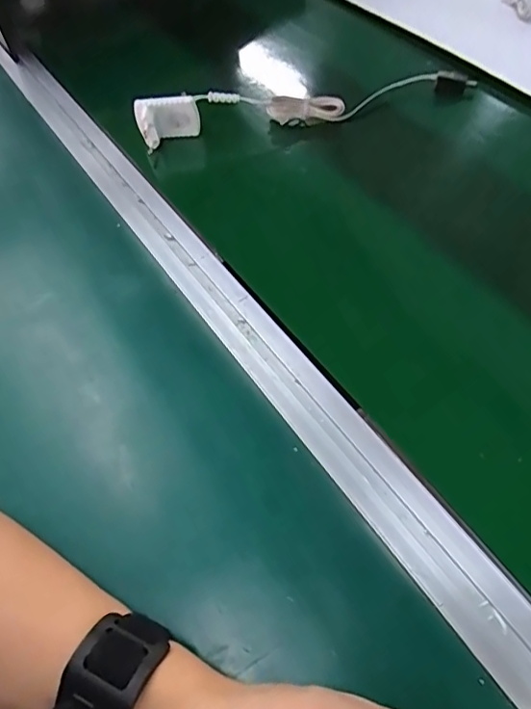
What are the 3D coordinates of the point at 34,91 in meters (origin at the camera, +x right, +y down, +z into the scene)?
(-0.305, -0.346, 0.709)

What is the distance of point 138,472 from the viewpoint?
0.338 m

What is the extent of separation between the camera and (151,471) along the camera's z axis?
33.8 cm

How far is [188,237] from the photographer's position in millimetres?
457

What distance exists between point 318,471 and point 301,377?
0.227 ft

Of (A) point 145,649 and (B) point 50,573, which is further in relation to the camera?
(B) point 50,573

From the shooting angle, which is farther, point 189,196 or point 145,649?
point 189,196

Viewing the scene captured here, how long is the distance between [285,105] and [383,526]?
1.374 ft

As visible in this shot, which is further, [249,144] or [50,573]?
[249,144]

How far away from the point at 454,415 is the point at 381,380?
14.7 cm

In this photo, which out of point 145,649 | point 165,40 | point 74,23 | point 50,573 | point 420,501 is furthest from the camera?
point 165,40

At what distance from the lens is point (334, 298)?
2.712ft

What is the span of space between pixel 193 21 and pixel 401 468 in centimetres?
110.6

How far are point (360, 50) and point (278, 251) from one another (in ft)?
1.184

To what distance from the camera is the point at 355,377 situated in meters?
0.921

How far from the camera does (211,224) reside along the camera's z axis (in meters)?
0.648

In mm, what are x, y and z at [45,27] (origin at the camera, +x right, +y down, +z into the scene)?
(-321, -476, 783)

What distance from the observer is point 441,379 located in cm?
92.8

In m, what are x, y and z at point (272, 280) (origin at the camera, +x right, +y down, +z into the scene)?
(0.010, -0.105, 0.765)

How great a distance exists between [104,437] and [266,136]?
371 millimetres

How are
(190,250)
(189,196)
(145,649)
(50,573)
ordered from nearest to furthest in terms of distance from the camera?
(145,649), (50,573), (190,250), (189,196)

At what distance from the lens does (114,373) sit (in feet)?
1.252

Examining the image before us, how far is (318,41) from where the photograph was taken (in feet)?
2.704
